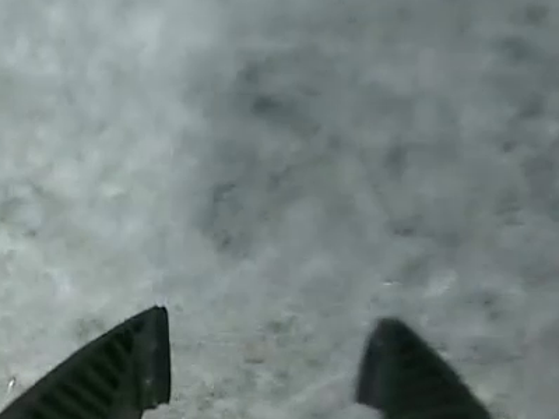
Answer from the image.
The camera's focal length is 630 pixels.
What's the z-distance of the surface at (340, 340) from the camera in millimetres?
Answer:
Around 149 mm.
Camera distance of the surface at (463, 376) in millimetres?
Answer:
The surface at (463, 376) sits about 154 mm away.
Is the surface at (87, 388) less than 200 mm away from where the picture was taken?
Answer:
yes
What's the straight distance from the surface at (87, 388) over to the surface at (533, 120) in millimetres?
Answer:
I'd say 101 mm.
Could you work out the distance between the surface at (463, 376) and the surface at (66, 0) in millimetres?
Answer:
approx 121 mm
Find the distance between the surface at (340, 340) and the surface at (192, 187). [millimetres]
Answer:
It comes to 51 mm.
